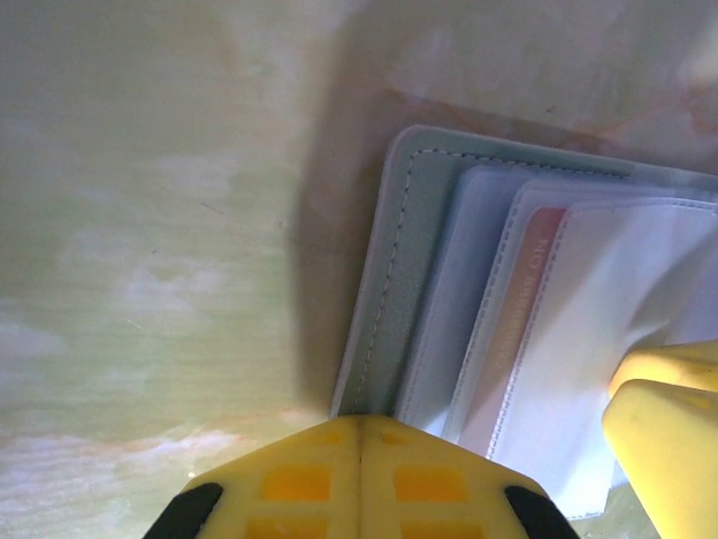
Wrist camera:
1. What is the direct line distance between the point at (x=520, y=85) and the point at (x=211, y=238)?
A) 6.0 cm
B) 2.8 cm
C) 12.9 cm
A) 6.0 cm
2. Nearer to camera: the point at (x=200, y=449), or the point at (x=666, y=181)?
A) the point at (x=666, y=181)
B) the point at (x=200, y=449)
B) the point at (x=200, y=449)
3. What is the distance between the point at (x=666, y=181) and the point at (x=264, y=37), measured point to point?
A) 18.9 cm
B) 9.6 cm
B) 9.6 cm
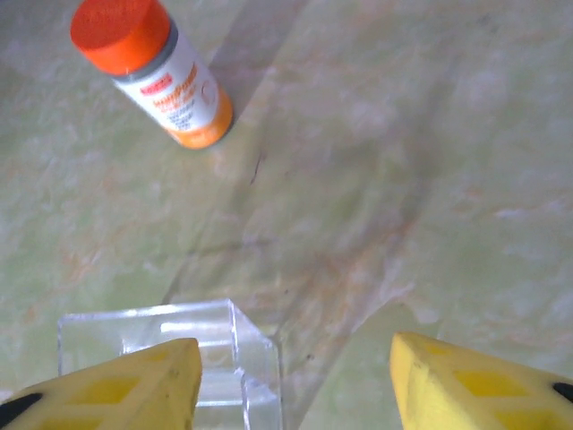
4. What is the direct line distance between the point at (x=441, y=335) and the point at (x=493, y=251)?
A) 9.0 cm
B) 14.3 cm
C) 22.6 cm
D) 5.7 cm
D) 5.7 cm
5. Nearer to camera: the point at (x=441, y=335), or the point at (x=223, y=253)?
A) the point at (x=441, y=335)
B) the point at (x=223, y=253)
A) the point at (x=441, y=335)
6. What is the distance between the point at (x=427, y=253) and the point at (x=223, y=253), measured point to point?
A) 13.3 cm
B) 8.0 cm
A) 13.3 cm
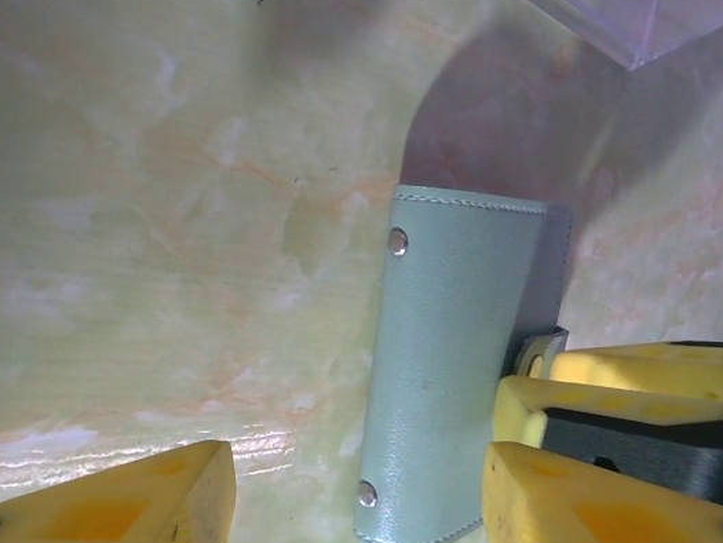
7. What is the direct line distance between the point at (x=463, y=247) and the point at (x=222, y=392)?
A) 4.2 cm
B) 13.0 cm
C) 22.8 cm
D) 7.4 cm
D) 7.4 cm
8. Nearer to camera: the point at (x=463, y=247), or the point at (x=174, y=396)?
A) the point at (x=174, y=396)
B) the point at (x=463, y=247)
A) the point at (x=174, y=396)
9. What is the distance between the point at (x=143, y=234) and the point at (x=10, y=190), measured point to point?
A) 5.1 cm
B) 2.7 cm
B) 2.7 cm
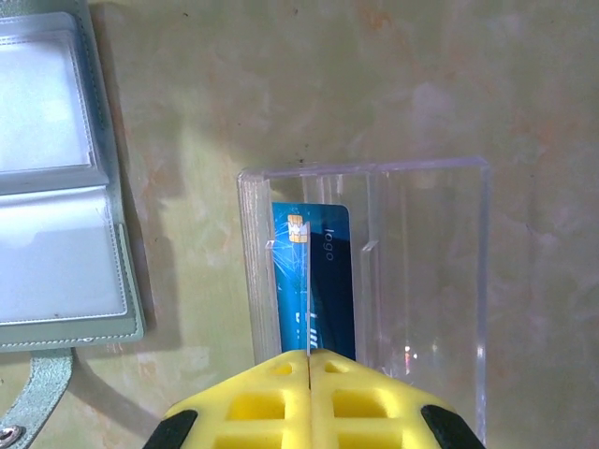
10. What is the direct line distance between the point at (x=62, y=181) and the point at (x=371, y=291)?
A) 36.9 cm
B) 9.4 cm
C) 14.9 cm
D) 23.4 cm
C) 14.9 cm
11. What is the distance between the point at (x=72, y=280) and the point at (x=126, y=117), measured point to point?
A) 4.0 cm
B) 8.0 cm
B) 8.0 cm
